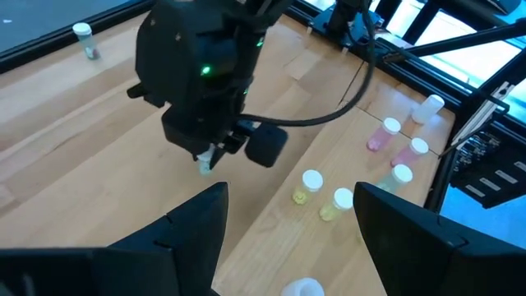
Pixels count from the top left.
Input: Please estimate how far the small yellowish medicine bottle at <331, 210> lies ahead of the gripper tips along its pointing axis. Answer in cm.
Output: 20.1 centimeters
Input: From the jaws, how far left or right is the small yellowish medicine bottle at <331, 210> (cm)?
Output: right by 7.5 centimeters
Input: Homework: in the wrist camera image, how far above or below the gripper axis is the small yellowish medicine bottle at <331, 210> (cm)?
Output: down by 13.6 centimeters
